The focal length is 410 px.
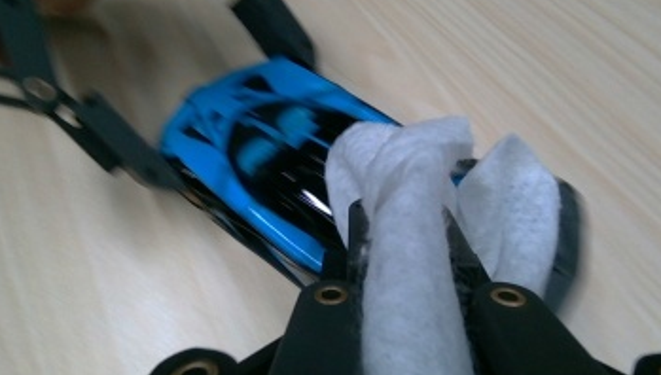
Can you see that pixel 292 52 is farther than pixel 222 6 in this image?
No

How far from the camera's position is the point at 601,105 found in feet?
0.583

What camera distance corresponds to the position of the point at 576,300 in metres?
0.132

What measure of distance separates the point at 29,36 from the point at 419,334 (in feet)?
0.427

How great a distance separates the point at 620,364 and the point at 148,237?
6.42 inches

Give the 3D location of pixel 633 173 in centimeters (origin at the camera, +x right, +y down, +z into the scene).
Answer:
(12.2, -0.6, 15.8)

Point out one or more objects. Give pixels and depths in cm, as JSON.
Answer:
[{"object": "white wipe", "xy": [417, 218], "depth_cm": 8.0}]

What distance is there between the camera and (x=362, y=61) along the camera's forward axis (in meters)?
0.198

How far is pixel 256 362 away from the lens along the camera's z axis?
6.3 centimetres

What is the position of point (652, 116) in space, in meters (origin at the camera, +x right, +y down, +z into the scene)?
(0.142, -0.031, 0.173)

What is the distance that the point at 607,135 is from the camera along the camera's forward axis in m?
0.169

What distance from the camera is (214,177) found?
0.138 m

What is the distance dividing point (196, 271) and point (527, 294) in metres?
0.111

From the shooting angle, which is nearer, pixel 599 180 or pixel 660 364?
pixel 660 364

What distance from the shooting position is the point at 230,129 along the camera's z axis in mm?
149

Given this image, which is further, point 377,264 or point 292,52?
point 292,52

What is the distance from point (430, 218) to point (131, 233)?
118 millimetres

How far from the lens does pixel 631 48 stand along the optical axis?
7.76 inches
